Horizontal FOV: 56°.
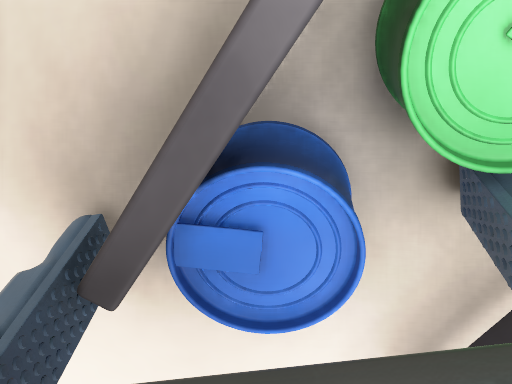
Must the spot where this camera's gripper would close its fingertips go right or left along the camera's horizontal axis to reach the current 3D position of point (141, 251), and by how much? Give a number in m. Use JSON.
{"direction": "left", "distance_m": 0.035}

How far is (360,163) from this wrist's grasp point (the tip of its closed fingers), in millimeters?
31

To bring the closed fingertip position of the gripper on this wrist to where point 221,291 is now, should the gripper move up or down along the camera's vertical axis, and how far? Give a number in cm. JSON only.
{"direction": "down", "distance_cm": 2.2}

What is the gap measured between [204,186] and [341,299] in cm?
5.0

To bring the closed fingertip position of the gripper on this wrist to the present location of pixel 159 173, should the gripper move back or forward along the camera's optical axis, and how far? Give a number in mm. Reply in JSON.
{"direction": "back", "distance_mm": 42}

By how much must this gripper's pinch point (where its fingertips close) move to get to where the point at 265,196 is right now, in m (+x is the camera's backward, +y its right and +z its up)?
(0.028, -0.004, 0.005)

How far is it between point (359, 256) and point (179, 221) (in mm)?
49

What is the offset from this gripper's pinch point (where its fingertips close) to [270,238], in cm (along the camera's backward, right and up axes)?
(2.2, -0.3, -0.6)

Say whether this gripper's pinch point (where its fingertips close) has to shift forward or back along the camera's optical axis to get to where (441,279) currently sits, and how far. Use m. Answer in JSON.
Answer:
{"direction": "forward", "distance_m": 0.019}

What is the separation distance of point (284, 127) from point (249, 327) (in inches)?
2.37

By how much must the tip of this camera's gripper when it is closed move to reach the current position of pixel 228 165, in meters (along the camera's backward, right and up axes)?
(0.028, -0.014, 0.013)

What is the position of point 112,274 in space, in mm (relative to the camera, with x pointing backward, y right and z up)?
(-124, -37, -21)

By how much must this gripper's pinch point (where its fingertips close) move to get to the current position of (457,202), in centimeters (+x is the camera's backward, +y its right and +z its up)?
(-0.5, 5.9, 0.3)

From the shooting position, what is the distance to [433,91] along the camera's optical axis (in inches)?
4.31

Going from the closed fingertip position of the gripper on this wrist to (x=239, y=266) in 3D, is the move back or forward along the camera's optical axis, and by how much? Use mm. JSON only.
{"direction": "back", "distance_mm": 20}

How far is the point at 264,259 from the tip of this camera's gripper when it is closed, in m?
0.02

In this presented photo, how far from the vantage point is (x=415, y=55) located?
10.7cm

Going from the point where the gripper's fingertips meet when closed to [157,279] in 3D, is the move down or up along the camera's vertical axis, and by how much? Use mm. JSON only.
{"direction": "down", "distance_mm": 26}

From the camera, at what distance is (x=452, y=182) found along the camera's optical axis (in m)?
0.15

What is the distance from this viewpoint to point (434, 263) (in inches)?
6.64
